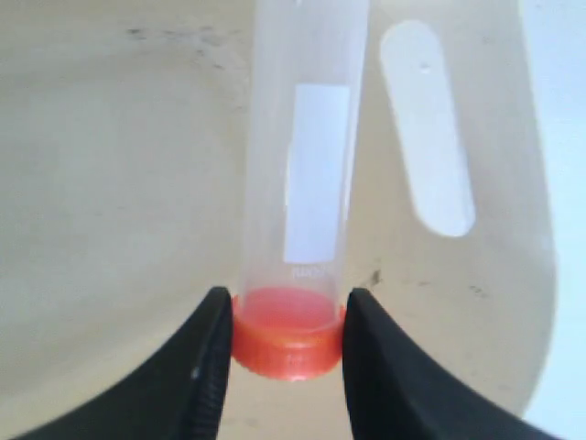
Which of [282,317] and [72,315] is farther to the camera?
[72,315]

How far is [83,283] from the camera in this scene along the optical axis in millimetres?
199

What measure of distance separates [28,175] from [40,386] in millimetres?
90

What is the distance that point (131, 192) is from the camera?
0.671 ft

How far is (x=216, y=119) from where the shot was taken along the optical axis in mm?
220

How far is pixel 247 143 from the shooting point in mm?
225

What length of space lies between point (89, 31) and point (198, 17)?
1.91 inches

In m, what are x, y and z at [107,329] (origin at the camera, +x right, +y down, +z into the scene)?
(-0.083, 0.058, 0.205)

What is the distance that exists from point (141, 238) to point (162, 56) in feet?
0.274

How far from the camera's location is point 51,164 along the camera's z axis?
0.617ft

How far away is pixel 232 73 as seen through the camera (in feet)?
0.727

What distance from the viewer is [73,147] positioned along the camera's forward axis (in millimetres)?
192

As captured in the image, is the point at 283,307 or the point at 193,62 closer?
the point at 283,307

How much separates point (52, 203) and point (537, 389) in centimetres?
32.7

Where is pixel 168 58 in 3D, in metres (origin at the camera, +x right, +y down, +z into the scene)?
(-0.056, -0.064, 0.206)

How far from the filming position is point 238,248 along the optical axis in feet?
0.760
